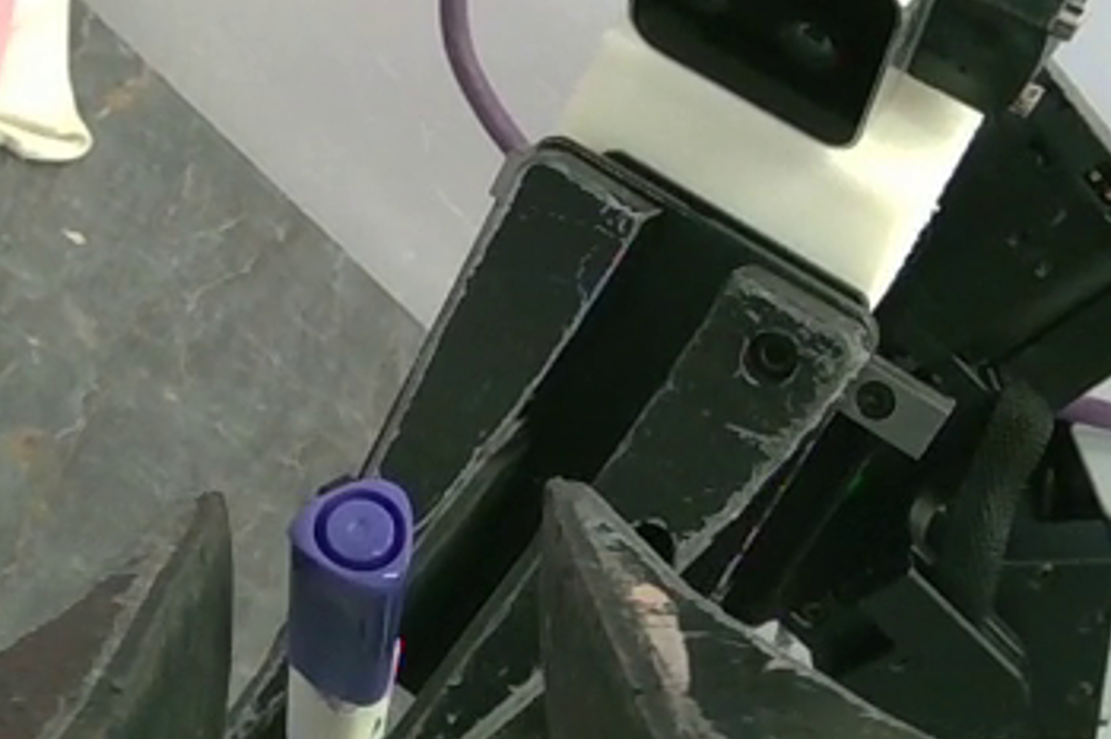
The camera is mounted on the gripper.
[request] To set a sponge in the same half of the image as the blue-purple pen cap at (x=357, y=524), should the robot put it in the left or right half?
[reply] Left
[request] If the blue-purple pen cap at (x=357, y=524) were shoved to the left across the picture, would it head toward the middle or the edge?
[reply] The edge
